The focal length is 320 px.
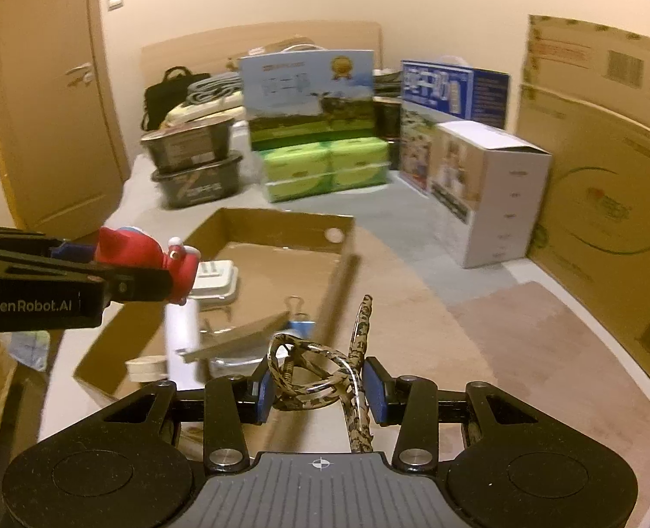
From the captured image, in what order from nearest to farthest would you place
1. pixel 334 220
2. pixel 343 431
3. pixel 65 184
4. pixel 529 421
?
pixel 529 421 → pixel 343 431 → pixel 334 220 → pixel 65 184

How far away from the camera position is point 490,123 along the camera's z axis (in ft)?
1.517

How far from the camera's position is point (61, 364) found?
1.042 feet

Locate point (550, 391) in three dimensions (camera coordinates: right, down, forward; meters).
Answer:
(0.247, 0.134, 0.269)

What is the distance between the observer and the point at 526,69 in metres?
0.358

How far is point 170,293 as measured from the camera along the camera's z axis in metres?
0.180

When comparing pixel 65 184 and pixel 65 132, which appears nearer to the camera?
pixel 65 132

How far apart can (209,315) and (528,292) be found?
17.22 inches

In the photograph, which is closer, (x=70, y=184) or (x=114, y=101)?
(x=114, y=101)

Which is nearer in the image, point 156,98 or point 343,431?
point 343,431

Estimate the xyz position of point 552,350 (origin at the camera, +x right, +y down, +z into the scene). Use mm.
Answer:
(279, 100, 313)

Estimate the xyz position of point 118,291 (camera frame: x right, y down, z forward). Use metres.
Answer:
(-0.102, 0.012, 0.136)

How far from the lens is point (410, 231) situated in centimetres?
53.4

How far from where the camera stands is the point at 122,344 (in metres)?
0.302

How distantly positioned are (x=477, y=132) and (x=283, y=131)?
385mm

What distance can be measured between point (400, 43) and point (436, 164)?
4.984ft

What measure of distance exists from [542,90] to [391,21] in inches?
62.93

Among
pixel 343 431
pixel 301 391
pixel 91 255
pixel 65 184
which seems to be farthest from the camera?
pixel 65 184

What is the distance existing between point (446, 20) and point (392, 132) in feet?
3.251

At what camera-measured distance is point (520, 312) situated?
36.9 cm

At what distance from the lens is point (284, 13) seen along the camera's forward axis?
1.360m

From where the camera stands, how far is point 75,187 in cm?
145.1

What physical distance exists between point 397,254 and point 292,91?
0.384 metres
